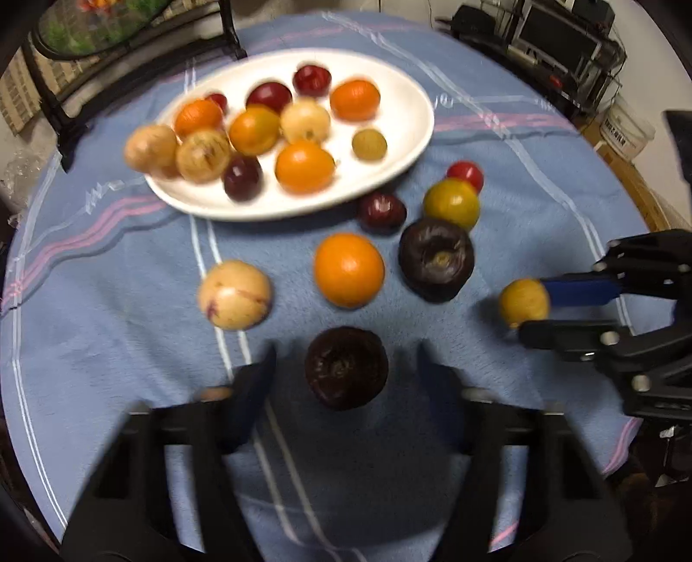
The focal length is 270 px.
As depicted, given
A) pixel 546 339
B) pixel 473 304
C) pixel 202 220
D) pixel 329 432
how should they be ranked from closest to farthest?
pixel 546 339 < pixel 329 432 < pixel 473 304 < pixel 202 220

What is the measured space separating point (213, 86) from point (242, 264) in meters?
0.24

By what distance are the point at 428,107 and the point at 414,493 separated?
27.4cm

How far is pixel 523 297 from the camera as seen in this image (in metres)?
0.11

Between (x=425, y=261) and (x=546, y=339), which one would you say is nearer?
(x=546, y=339)

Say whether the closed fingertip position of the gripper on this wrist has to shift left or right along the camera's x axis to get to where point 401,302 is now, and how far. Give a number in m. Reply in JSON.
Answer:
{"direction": "right", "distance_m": 0.033}

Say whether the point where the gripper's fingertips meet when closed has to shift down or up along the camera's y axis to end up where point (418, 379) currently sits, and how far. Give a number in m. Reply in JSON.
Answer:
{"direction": "down", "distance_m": 0.023}

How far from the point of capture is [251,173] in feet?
0.51

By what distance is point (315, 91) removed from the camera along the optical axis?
8.33 inches

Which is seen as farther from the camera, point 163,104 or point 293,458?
point 163,104

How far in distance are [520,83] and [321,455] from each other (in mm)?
567

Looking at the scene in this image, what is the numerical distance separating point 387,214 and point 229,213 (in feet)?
0.30

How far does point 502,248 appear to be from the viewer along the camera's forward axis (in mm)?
168

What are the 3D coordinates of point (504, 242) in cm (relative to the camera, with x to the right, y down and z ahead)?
(11.7, -2.4, 17.1)

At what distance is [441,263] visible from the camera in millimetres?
138

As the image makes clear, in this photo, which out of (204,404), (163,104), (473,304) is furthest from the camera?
(163,104)

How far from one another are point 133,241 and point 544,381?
317 millimetres

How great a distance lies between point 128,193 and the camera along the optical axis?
0.581 ft

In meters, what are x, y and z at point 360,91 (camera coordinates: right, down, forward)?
(0.012, -0.152, 0.183)

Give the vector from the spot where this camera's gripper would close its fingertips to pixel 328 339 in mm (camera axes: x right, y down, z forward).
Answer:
(-8, -4, -6)

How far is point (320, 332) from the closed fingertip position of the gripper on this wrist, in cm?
2.0

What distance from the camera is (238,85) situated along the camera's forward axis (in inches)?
8.95

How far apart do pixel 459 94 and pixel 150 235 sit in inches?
14.10

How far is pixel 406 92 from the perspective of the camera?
0.682 ft

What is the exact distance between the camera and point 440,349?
0.461ft

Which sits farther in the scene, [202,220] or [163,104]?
[163,104]

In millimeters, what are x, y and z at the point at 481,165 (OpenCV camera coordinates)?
(122, -98, 202)
